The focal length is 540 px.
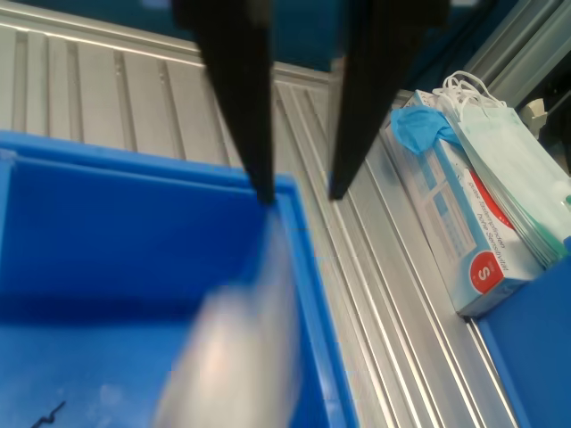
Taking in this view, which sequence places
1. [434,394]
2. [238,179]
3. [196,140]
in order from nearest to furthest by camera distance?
[238,179] → [434,394] → [196,140]

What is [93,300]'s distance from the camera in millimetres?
339

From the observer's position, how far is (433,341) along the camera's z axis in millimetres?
451

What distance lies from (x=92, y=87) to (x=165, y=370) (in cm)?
25.1

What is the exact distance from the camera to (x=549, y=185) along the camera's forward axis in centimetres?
51.8

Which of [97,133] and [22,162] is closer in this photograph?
[22,162]

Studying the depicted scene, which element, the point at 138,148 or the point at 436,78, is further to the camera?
the point at 436,78

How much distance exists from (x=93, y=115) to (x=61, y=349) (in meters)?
0.201

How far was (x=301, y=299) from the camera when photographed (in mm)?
261

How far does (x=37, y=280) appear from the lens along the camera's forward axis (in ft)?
1.024

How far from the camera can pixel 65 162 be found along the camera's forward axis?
249mm

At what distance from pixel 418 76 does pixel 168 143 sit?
427 mm

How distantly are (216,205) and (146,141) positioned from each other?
7.24 inches

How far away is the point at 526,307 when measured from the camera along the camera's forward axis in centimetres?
45.0

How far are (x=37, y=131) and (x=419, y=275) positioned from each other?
0.338 metres

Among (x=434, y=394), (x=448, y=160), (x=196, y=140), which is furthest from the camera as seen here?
(x=448, y=160)

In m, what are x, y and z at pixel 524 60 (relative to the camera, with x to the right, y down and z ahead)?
(0.269, -0.167, 0.619)

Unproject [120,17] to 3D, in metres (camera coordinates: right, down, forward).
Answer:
(-0.162, -0.188, 0.540)

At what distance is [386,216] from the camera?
526 mm

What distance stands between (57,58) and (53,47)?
0.041ft

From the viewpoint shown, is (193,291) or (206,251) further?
(193,291)

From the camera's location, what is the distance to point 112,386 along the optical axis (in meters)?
0.315

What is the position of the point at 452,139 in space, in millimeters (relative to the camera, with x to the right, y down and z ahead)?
(163, -67, 534)
